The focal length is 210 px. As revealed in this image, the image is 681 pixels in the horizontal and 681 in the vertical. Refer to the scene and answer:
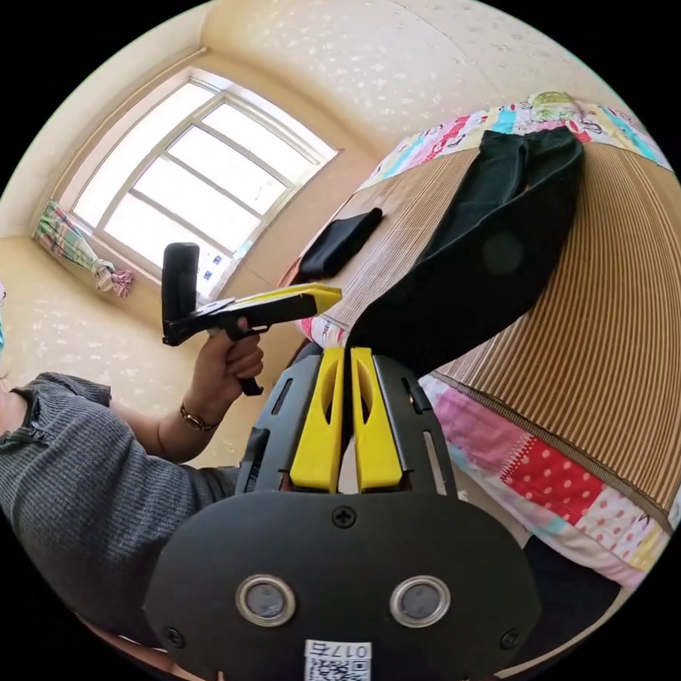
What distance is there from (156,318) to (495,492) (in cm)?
210.5

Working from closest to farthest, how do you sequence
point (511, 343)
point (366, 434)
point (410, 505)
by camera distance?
point (410, 505)
point (366, 434)
point (511, 343)

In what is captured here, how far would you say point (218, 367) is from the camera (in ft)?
0.732

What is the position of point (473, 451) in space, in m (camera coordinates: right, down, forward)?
(0.145, 0.118, 0.181)

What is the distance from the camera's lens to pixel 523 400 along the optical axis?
15.9 cm

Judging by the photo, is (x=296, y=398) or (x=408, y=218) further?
(x=408, y=218)

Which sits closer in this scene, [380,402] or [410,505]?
[410,505]

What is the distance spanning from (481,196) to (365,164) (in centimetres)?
172.8

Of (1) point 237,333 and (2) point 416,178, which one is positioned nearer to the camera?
(1) point 237,333

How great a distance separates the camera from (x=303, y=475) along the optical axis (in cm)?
5.6

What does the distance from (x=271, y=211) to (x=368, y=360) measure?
1885 millimetres

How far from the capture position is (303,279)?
81.7cm

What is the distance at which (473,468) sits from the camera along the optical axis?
7.14 inches

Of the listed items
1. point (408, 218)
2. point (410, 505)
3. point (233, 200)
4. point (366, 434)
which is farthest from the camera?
point (233, 200)

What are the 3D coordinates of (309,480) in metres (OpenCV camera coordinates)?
(-0.010, 0.042, 0.055)

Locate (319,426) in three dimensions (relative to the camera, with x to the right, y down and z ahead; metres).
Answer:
(-0.008, 0.031, 0.072)

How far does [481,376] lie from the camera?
0.671ft

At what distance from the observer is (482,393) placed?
0.193 metres

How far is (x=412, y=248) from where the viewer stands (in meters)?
0.438

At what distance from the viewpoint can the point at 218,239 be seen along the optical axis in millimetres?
1479

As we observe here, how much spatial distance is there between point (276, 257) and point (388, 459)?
1.747 meters

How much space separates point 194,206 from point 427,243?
6.303 ft

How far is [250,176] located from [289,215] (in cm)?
56.9
